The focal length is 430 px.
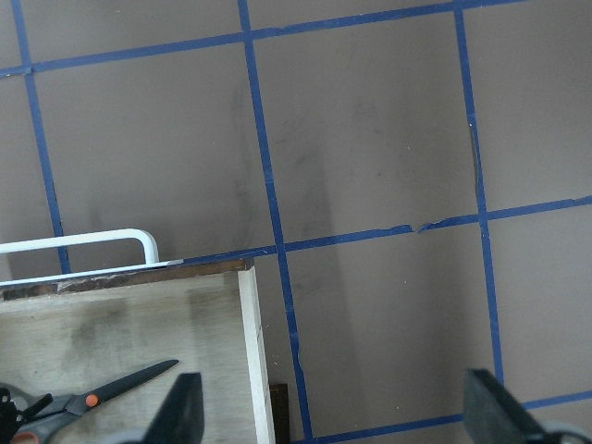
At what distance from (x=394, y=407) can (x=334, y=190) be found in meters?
0.274

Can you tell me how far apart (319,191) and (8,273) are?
37.0cm

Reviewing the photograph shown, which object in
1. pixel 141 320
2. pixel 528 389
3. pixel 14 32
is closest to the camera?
pixel 141 320

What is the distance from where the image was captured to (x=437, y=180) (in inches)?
19.61

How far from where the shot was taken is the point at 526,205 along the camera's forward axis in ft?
1.655

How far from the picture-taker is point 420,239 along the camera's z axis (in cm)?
50.3

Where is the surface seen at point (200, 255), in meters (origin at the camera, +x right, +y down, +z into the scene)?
(-0.117, 0.042, 0.495)

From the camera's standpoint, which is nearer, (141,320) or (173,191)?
(141,320)

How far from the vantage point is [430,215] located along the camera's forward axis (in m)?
0.501

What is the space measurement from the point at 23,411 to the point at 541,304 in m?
0.550

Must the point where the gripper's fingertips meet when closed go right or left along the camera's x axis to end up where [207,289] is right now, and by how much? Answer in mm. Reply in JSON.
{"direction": "left", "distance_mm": 91}

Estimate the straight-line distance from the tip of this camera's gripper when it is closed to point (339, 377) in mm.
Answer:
378

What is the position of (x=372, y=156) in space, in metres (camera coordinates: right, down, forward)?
(0.082, -0.072, 0.493)

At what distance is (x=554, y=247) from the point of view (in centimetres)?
51.0

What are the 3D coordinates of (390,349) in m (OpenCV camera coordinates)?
(0.107, 0.156, 0.512)

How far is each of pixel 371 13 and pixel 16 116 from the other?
41.3 cm

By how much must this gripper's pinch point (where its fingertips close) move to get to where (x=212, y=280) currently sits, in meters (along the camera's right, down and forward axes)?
(-0.086, -0.008, 0.203)

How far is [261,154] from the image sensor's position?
1.600 feet

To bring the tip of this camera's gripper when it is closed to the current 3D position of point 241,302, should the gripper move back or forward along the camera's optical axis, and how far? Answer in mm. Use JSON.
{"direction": "forward", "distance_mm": 181}

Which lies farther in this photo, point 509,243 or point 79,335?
point 509,243

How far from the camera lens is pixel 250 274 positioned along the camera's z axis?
1.145 feet

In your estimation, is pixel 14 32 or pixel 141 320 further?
pixel 14 32

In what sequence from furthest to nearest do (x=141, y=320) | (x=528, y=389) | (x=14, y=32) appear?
(x=528, y=389)
(x=14, y=32)
(x=141, y=320)

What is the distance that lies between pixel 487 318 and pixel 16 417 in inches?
19.33

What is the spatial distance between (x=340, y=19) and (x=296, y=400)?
444 millimetres

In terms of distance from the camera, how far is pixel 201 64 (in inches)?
18.77

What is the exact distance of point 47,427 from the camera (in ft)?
1.169
